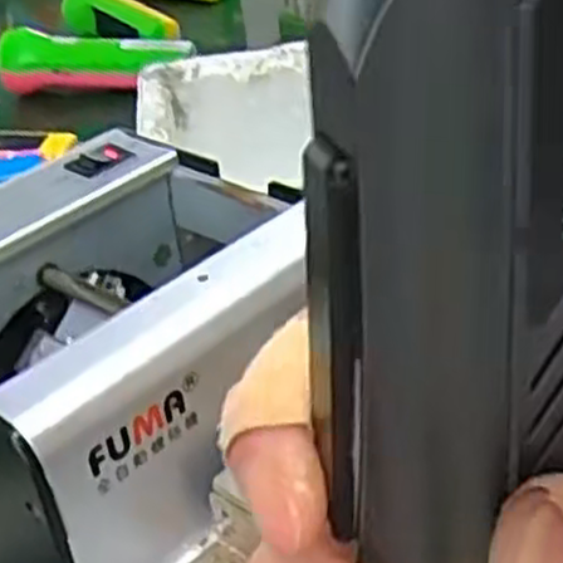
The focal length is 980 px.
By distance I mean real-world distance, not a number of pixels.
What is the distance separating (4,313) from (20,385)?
74 millimetres

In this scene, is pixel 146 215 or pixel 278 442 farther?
pixel 146 215

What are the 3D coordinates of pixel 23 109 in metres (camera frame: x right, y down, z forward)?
(-0.205, -0.136, 0.788)

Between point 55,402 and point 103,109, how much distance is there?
58.8 centimetres

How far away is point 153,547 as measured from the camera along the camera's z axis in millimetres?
275

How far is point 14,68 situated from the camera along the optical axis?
756mm

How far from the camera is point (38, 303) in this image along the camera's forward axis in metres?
0.32

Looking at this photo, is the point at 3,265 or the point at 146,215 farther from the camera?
the point at 146,215

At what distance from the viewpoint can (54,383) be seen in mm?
239

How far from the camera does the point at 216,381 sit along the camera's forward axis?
0.876 feet

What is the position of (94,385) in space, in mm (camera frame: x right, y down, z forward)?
(-45, 25, 238)

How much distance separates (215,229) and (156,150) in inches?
1.36

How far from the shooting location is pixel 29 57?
75.1cm

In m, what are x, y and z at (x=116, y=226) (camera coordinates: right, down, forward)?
(-0.056, -0.018, 0.333)

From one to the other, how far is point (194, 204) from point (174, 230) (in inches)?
0.69

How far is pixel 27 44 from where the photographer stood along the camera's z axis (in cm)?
75.7

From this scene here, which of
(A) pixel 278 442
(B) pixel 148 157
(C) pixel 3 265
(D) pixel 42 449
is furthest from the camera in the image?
(B) pixel 148 157

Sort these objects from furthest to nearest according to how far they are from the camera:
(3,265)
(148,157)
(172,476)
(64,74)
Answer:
(64,74) → (148,157) → (3,265) → (172,476)

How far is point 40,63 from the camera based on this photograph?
0.75 meters

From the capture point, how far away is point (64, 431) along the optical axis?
231 mm

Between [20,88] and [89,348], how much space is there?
572mm

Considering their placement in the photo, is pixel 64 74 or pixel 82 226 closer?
pixel 82 226

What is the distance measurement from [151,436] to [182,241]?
114 millimetres
